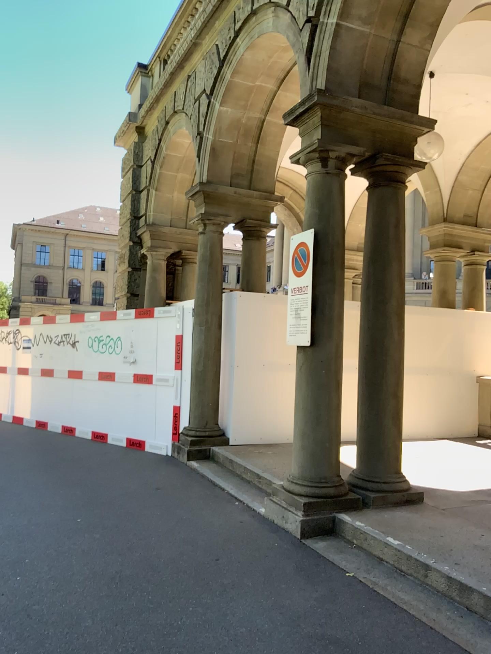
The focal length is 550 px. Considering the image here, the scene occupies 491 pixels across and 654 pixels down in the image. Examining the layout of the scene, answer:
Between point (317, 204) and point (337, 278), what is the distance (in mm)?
710

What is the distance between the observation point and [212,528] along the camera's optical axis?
453 centimetres

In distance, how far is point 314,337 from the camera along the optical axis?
4.75 metres

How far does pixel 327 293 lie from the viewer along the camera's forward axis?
15.5 ft

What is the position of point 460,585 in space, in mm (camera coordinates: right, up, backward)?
(1294, -1575, -3312)

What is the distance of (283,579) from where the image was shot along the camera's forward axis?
3.61 m

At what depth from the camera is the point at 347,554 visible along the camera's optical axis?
403 cm

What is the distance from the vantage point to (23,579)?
355 centimetres

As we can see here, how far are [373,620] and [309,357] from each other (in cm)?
219

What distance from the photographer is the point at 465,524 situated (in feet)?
14.1

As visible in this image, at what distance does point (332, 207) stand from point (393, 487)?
101 inches

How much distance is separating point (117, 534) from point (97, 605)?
3.92ft

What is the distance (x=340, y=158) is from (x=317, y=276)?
107cm

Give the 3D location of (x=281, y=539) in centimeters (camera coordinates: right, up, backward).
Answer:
(27, -169, -432)

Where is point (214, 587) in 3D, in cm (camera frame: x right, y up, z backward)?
(-20, -167, -348)

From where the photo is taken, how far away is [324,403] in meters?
4.72

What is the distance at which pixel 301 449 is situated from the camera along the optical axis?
481 centimetres
